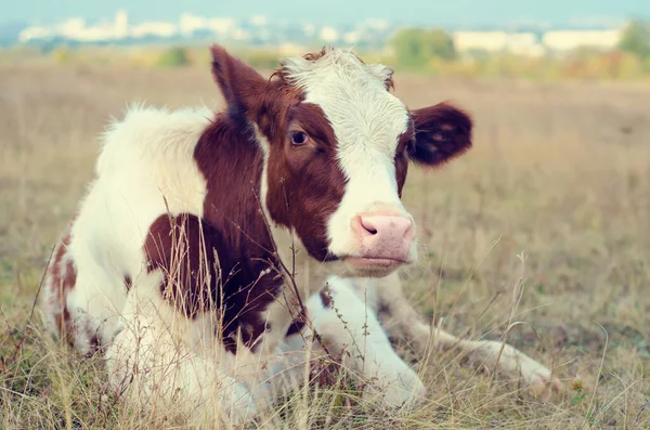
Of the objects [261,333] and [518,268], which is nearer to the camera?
[261,333]

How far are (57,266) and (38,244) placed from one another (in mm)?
2910

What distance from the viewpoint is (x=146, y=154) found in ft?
16.2

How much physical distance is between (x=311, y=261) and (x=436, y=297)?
805 millimetres

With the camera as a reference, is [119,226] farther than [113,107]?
No

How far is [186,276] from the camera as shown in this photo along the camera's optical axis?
4.55 m

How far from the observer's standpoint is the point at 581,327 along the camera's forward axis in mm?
6930

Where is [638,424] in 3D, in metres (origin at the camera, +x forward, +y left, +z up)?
(4.57, -1.44, -0.96)

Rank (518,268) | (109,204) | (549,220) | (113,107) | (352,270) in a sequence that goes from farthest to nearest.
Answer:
(113,107)
(549,220)
(518,268)
(109,204)
(352,270)

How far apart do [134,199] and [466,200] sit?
7273 millimetres

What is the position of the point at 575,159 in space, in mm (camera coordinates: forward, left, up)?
(14602, -3672, 809)

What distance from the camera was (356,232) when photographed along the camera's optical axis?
401cm

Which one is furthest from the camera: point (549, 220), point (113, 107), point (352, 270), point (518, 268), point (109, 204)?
point (113, 107)

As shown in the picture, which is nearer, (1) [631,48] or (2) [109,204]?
(2) [109,204]

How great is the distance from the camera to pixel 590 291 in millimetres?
7938

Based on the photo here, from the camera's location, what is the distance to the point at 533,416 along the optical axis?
4.61 metres

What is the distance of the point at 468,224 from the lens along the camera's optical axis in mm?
10250

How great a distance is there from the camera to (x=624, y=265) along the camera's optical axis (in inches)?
341

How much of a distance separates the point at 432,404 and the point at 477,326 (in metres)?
2.18

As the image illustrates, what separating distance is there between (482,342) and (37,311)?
2.63 meters

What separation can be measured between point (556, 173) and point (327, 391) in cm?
985

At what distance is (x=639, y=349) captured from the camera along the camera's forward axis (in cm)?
653

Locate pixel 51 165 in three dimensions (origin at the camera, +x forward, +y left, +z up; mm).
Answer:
(12945, 3550, 647)
